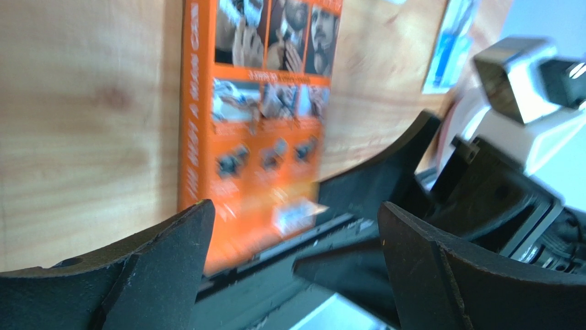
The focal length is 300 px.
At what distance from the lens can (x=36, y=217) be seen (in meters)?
0.13

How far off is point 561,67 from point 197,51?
177mm

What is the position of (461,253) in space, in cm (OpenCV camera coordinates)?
(4.5, 2.3, 8.1)

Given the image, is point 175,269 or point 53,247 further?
point 53,247

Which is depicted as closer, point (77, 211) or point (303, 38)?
point (77, 211)

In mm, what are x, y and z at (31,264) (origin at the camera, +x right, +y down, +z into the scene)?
(-124, 45, 137)

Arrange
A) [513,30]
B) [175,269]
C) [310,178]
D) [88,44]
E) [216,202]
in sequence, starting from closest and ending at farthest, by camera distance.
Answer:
1. [175,269]
2. [88,44]
3. [216,202]
4. [310,178]
5. [513,30]

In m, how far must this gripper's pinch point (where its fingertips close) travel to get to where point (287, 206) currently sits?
0.07

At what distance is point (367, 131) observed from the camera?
1.111 ft

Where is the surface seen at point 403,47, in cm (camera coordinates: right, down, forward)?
(11.9, -13.5, 33.1)

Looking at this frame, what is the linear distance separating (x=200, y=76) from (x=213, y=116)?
0.02 m

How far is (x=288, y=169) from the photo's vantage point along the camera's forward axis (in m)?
0.21

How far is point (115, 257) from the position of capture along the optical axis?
7.6 cm

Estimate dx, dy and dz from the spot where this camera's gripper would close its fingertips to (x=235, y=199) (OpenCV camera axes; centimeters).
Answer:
(-3.6, 0.0, 2.9)

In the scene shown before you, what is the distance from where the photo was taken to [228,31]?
14.8cm

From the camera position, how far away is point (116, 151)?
0.482ft

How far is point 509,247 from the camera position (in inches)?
5.16

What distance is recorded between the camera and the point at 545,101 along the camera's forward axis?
0.15m

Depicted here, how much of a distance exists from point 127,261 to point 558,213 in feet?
0.54

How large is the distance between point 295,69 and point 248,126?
0.163 ft

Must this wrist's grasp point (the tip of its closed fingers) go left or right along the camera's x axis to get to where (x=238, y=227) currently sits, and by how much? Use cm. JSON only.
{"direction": "left", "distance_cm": 3.6}

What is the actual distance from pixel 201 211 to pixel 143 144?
5.8 cm

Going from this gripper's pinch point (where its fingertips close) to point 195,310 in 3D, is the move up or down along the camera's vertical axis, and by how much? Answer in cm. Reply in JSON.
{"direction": "down", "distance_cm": 9.2}

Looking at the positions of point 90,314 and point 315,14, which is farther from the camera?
point 315,14

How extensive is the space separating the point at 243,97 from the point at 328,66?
80mm

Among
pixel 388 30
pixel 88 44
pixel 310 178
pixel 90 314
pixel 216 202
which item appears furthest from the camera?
pixel 388 30

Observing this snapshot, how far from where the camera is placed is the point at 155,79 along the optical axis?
14.9 centimetres
